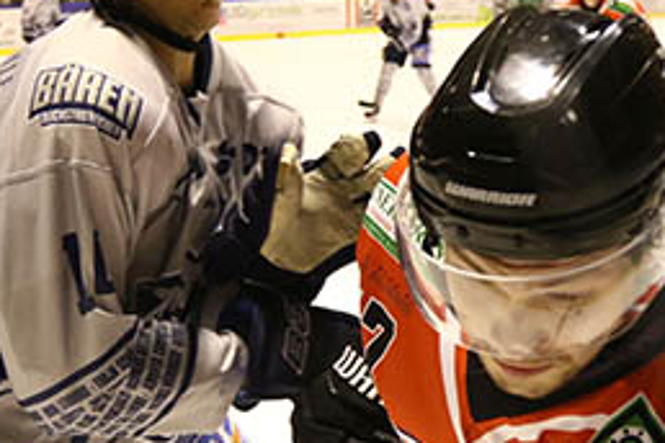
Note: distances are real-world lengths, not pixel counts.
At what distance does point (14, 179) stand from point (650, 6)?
2346 cm

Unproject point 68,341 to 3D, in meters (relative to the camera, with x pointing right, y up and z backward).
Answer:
(-0.32, -0.14, -1.29)

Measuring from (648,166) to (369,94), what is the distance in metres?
10.2

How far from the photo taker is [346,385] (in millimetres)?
1475

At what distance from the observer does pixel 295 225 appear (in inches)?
60.5

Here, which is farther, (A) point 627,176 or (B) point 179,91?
(B) point 179,91

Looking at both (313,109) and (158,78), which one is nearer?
(158,78)

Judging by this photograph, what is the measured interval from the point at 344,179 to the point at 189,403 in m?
0.39

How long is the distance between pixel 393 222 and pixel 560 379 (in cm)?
35

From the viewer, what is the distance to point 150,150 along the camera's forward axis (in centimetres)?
137

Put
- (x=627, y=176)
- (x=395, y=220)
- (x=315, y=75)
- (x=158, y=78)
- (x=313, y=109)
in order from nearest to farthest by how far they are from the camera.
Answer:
(x=627, y=176) → (x=395, y=220) → (x=158, y=78) → (x=313, y=109) → (x=315, y=75)

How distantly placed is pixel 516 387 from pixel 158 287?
581mm

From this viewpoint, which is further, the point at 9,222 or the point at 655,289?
the point at 9,222

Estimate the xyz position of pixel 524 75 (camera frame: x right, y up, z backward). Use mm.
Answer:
(161, 122, -954)

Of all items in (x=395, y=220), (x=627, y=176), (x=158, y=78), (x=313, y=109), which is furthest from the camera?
(x=313, y=109)

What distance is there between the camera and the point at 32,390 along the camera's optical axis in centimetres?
130

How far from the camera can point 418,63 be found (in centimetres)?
1033

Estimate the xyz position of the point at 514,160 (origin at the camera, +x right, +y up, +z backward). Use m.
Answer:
(0.15, 0.05, -0.93)

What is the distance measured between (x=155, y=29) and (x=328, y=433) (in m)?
0.60

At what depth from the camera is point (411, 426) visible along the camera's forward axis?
4.05ft

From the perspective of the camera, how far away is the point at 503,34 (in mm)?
1000

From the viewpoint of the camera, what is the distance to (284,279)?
5.18ft

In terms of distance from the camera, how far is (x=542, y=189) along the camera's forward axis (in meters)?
0.92
